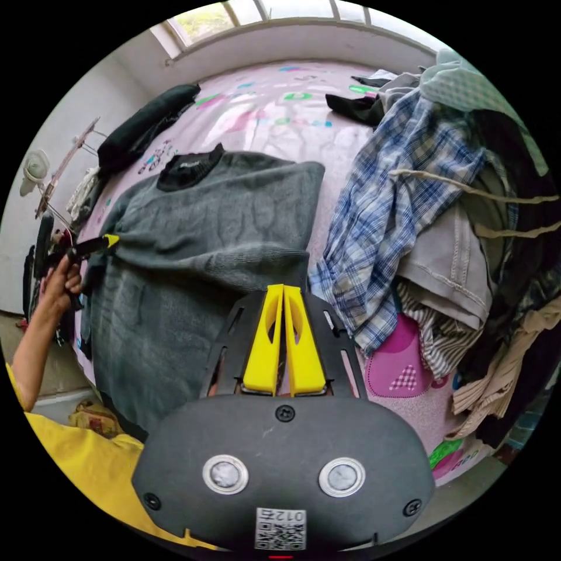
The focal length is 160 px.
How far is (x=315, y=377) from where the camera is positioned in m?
0.06

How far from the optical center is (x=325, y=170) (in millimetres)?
249

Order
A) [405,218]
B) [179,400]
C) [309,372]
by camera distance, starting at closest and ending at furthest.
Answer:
[309,372] < [405,218] < [179,400]

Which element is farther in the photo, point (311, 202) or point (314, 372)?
point (311, 202)

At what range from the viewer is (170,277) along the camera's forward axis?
253mm

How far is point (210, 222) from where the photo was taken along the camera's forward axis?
0.25 metres

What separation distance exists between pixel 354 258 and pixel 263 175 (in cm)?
20.5

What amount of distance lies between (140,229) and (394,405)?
1.952ft

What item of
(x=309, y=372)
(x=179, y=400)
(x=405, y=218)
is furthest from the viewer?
(x=179, y=400)

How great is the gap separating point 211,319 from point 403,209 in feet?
1.01

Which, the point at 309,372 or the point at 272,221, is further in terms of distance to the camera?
the point at 272,221

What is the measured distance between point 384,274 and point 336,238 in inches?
3.08

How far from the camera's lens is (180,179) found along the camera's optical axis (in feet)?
0.95

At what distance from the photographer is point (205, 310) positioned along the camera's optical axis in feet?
0.78

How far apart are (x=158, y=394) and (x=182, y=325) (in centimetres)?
16.7

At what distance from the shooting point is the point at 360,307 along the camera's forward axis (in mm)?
184

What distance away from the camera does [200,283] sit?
24.3cm

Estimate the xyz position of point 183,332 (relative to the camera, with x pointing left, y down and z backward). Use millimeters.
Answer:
(162, 78, -236)

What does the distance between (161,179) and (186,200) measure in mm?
161

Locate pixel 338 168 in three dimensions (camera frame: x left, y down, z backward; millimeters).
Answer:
(-109, -223, -255)

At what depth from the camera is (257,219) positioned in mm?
233

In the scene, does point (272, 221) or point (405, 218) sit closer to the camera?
point (405, 218)

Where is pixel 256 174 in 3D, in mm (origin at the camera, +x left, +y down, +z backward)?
(45, -195, -248)
